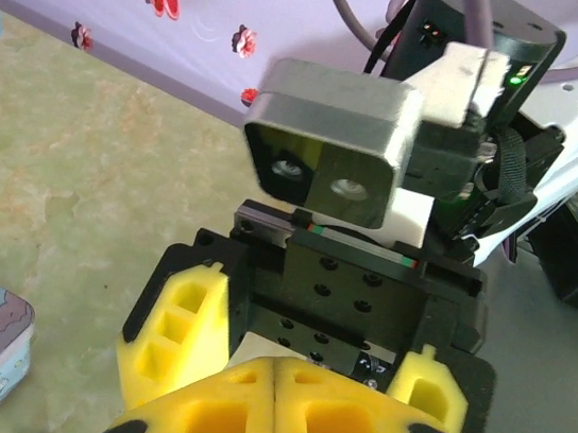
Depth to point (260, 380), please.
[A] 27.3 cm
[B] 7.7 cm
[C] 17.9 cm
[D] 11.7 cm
B
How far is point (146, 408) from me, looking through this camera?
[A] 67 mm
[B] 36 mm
A
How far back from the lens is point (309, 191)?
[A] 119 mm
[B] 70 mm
A
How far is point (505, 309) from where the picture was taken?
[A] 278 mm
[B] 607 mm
B
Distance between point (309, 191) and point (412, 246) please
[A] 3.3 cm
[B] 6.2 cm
B
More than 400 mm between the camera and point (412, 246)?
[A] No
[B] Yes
A
